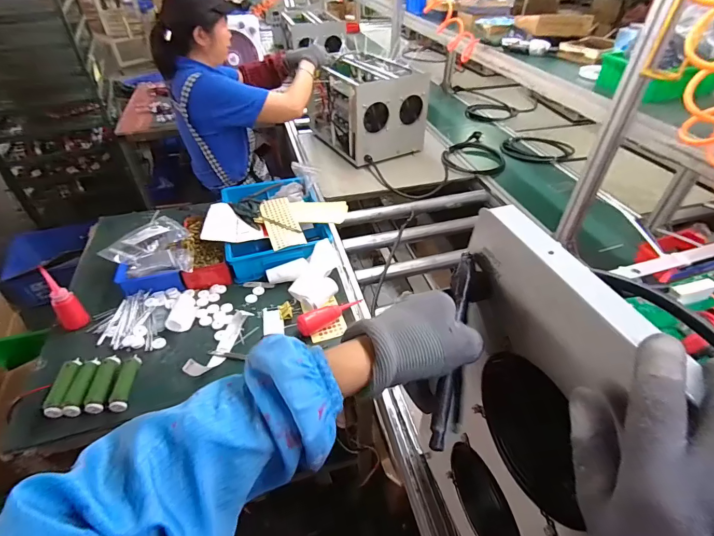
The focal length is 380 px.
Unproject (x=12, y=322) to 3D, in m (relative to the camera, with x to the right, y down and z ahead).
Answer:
(-1.390, 0.220, 1.515)

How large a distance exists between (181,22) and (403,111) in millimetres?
819

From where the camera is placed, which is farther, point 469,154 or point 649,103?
point 469,154

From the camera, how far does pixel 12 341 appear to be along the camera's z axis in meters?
1.398

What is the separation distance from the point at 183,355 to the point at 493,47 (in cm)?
136.7

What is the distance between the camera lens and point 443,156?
5.232 ft

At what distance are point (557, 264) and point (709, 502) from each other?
153 mm

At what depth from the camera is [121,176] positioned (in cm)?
237.6

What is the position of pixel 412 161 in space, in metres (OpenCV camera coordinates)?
(0.234, -0.448, 1.594)

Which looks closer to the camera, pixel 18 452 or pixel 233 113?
pixel 18 452

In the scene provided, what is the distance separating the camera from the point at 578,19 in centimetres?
119.2

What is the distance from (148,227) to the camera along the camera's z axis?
3.498 feet

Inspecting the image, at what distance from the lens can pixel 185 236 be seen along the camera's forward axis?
105.6 centimetres

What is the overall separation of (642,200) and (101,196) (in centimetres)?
281.1

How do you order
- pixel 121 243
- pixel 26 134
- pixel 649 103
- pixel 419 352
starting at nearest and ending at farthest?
pixel 419 352
pixel 649 103
pixel 121 243
pixel 26 134

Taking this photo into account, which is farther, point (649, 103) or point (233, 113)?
point (233, 113)

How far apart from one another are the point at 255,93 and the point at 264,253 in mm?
658

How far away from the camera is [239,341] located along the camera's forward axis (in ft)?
2.795

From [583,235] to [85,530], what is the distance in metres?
1.325

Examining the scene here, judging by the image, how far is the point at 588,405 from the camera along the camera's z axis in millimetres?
222

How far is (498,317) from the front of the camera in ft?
1.155

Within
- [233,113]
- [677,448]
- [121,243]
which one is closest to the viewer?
[677,448]

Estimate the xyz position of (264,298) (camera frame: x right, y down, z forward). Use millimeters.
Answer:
(-232, 76, 949)
